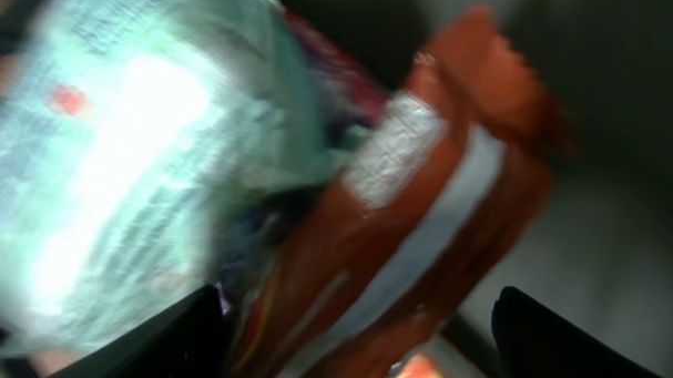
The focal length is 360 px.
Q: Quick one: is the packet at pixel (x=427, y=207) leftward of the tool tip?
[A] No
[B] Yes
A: A
